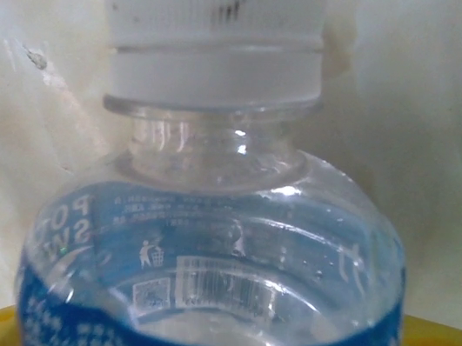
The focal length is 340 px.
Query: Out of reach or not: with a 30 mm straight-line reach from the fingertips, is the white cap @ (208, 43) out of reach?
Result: yes
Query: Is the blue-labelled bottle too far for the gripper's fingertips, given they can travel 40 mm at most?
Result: no
